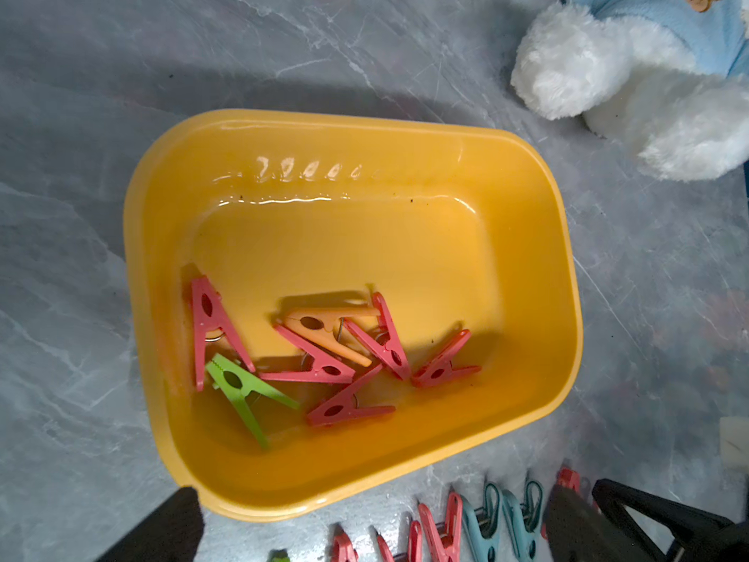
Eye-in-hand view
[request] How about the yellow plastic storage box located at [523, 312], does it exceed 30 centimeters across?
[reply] nope
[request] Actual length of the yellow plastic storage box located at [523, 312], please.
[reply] 23.9 centimeters
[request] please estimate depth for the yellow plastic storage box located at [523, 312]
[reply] 26.3 centimeters
